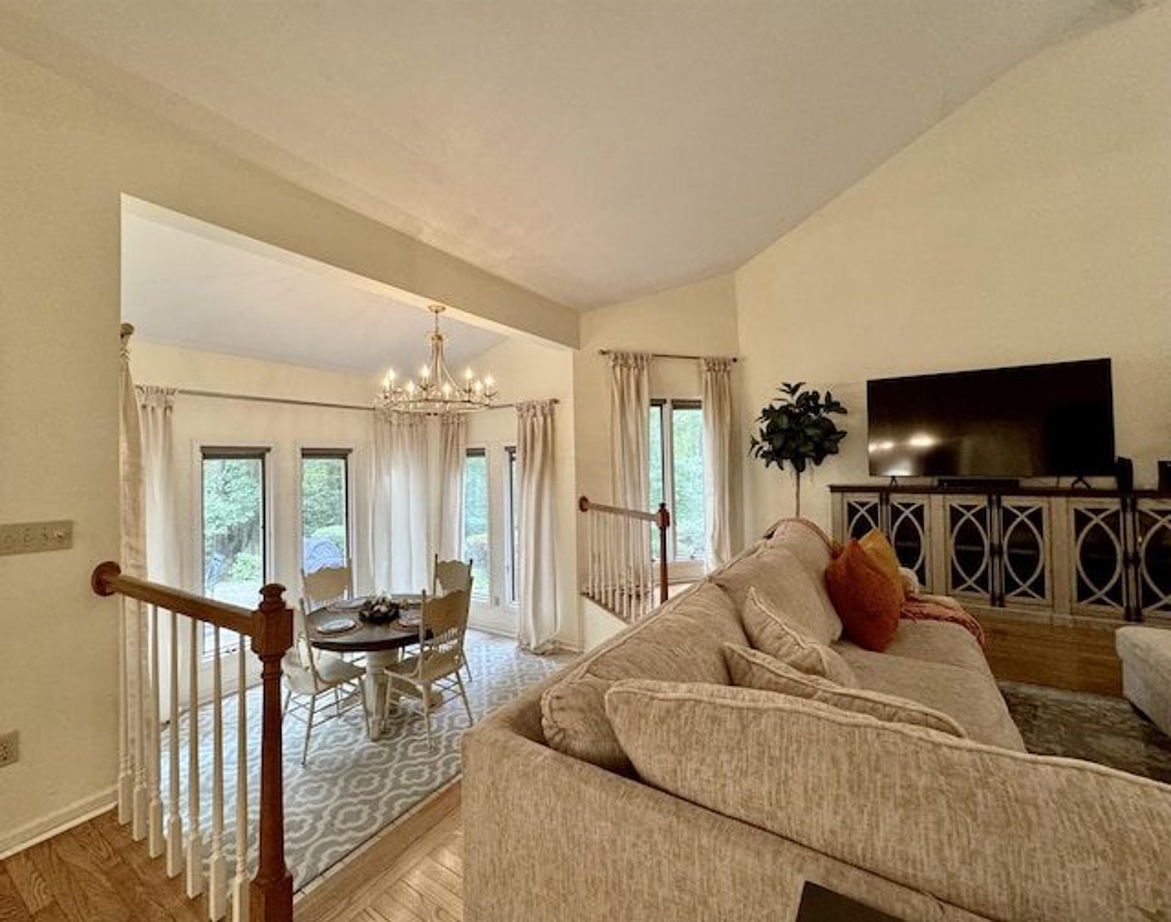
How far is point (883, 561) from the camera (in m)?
2.559
